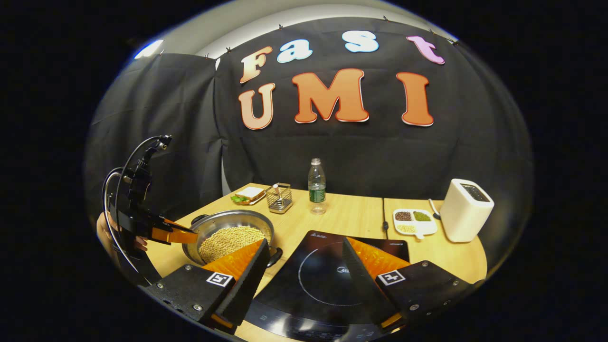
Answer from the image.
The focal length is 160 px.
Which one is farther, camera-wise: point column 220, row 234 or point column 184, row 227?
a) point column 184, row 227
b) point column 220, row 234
b
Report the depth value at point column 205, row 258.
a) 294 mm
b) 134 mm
a
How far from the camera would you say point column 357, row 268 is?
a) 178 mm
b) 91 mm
b
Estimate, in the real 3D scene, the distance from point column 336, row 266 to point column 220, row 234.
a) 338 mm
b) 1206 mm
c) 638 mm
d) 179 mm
a
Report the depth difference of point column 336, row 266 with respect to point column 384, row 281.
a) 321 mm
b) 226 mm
b
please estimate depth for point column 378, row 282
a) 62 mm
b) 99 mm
a
